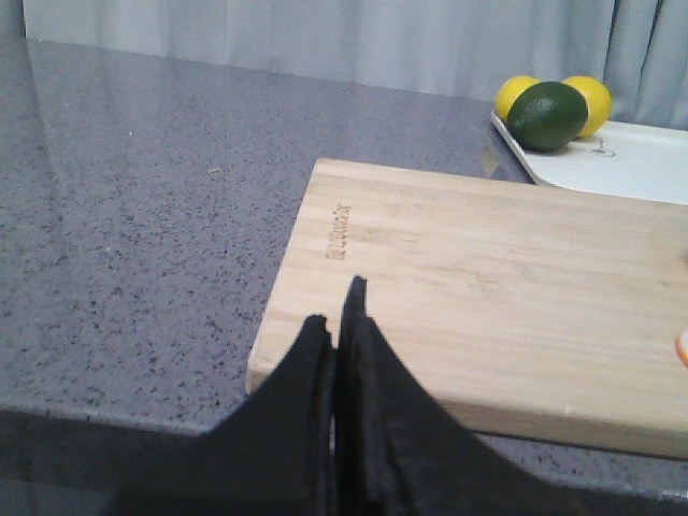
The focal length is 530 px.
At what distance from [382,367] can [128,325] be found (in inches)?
6.78

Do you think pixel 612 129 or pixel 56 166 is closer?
pixel 56 166

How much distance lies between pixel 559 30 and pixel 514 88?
196 millimetres

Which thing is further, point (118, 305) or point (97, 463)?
point (118, 305)

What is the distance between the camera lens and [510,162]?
0.507 meters

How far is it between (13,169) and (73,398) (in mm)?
239

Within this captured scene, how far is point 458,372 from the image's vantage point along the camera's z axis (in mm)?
206

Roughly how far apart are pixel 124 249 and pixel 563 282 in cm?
23.6

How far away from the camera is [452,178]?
0.398m

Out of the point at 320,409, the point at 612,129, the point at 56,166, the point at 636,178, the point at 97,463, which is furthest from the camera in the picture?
the point at 612,129

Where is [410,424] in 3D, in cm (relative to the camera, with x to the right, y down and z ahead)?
(0.9, 2.7, 7.6)

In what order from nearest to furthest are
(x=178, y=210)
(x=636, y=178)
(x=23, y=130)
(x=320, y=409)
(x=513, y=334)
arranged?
1. (x=320, y=409)
2. (x=513, y=334)
3. (x=178, y=210)
4. (x=23, y=130)
5. (x=636, y=178)

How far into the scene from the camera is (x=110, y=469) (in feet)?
0.643

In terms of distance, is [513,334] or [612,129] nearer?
[513,334]

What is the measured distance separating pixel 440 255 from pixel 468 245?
0.024 metres

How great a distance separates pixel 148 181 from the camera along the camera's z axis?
0.374 metres

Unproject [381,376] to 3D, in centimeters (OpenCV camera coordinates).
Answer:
(0.6, 2.5, 9.1)

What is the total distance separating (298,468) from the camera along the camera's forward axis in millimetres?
62

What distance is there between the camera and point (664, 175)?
52.1cm

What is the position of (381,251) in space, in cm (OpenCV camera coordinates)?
(2.0, 0.9, 28.6)

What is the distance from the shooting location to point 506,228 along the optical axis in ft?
1.082

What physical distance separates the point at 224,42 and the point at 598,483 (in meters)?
0.714

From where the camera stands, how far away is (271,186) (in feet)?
1.283
